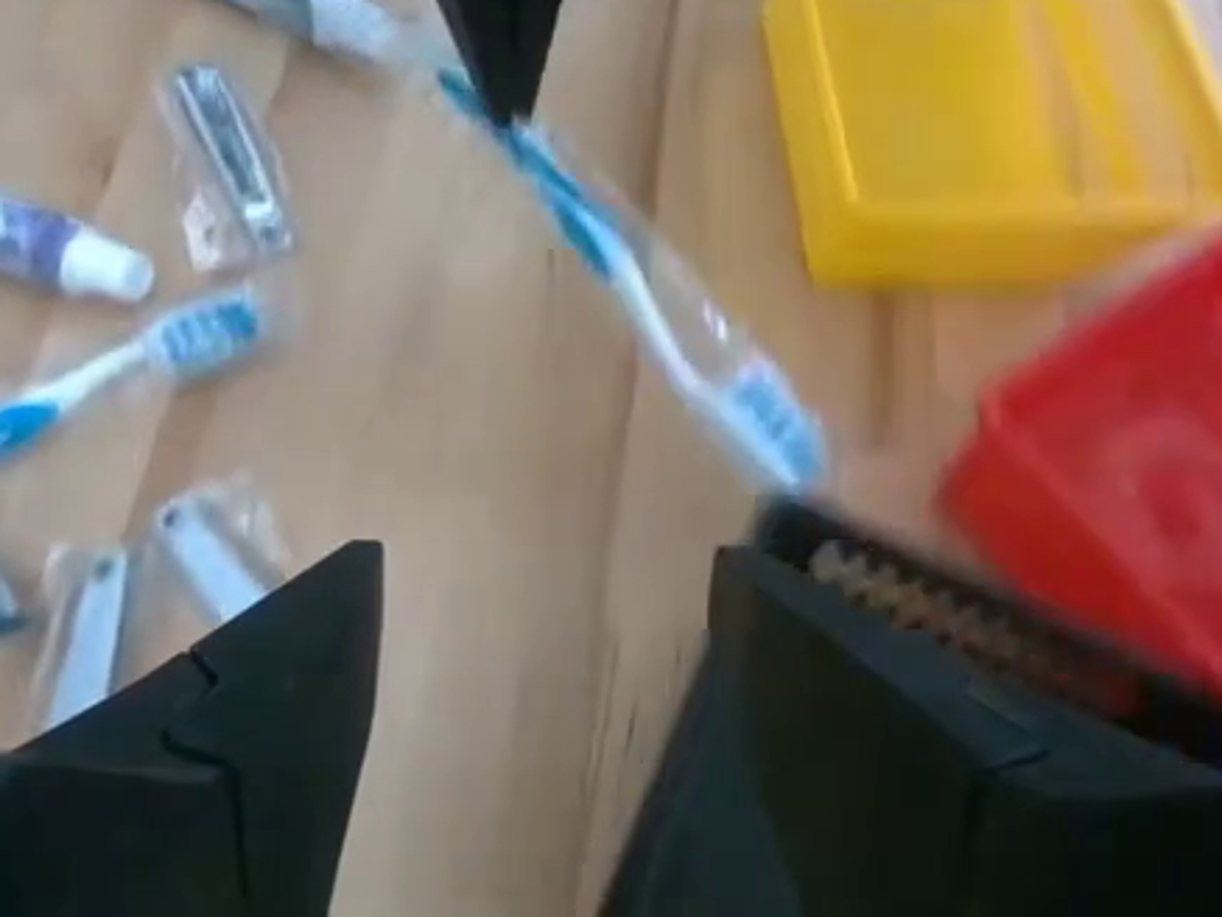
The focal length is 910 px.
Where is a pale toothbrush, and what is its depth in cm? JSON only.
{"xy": [202, 334], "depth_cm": 26.9}
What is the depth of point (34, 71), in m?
0.326
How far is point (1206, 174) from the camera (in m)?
0.250
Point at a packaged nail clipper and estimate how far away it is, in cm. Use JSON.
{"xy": [227, 163], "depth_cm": 30.0}
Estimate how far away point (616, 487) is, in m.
0.266
